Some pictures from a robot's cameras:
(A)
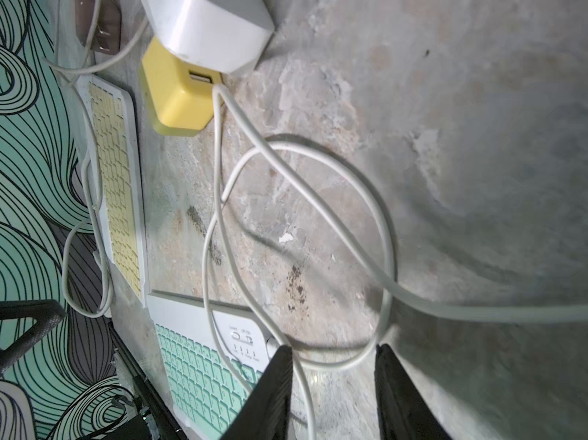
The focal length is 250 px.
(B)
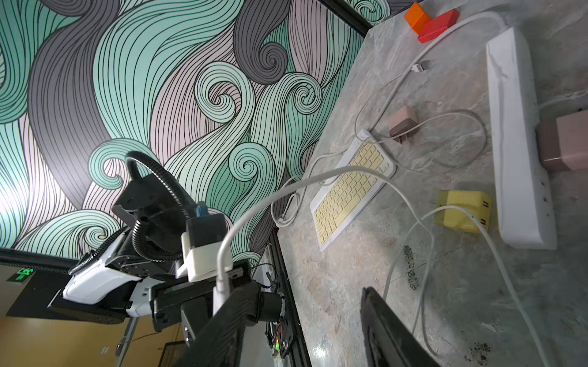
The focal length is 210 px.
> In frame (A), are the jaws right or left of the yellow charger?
Right.
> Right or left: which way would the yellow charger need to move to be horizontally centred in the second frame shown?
Left.
